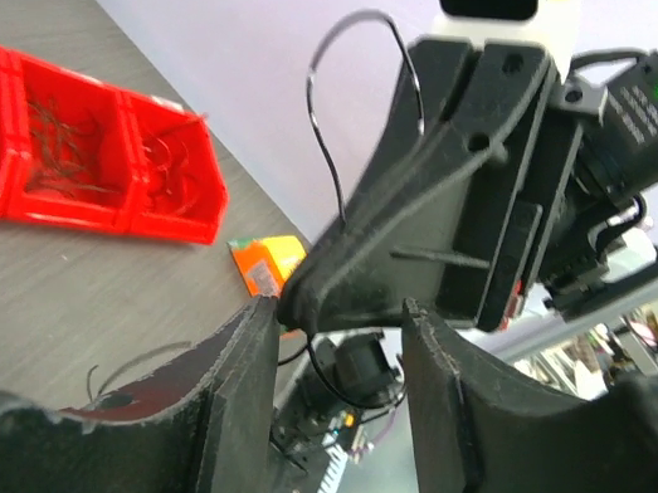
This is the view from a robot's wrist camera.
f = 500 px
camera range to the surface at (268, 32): 30.9 inches
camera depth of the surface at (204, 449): 2.6 inches
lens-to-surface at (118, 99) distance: 23.6 inches
